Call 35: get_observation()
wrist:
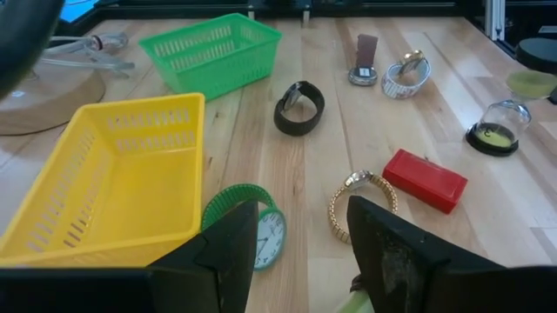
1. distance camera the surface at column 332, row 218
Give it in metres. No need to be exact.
0.23m.
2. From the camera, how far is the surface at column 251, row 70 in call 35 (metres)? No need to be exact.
0.36m.
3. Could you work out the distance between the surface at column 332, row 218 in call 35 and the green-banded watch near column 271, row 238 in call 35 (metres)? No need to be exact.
0.06m.
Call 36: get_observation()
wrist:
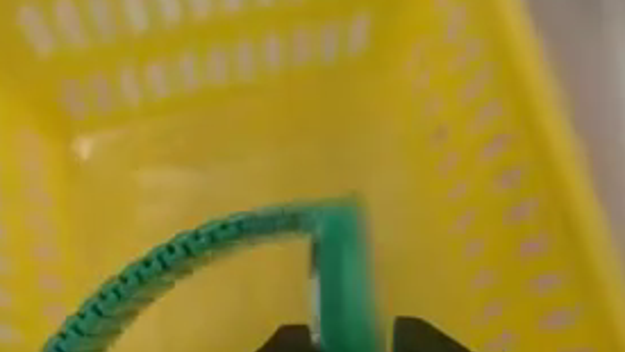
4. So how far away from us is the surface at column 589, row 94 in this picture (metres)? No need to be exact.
0.20m.
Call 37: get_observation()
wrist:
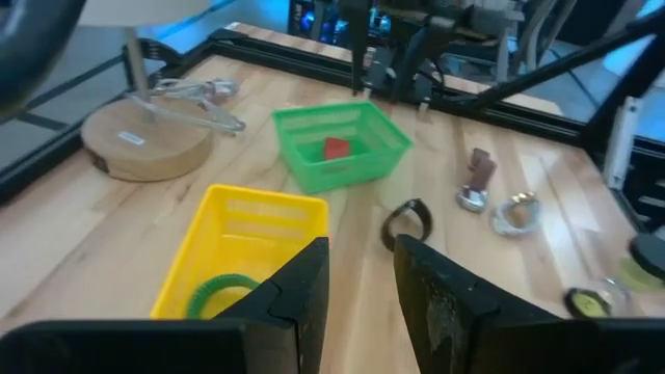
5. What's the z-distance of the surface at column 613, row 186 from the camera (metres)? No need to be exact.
0.53m.
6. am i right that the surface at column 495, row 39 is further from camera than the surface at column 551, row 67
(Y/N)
N.
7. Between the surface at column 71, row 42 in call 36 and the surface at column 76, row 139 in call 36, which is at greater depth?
The surface at column 76, row 139 in call 36.
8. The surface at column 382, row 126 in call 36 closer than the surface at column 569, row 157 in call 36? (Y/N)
N.
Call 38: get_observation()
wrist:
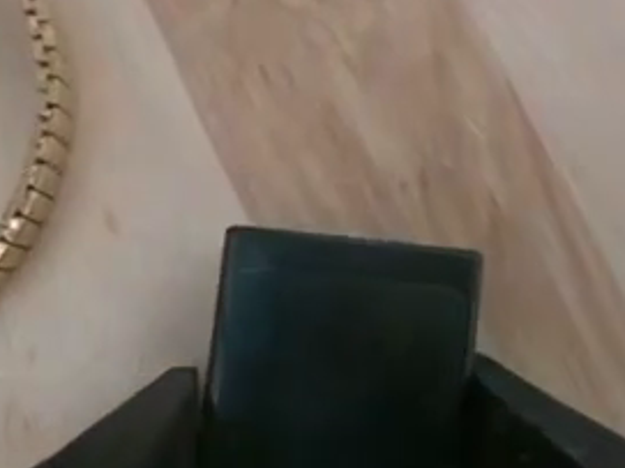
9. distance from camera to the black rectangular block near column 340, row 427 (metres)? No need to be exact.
0.10m.
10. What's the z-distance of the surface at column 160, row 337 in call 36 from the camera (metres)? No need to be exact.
0.17m.
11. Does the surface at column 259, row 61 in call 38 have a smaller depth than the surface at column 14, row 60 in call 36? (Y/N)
Y.
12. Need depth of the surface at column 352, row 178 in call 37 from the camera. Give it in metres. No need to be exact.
0.42m.
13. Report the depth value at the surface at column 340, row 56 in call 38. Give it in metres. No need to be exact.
0.12m.
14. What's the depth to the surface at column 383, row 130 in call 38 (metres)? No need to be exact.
0.12m.
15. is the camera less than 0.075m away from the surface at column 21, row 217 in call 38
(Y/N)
N.
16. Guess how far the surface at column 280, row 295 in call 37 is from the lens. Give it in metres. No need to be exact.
0.07m.
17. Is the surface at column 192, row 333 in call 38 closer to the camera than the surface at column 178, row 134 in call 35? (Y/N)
Y.
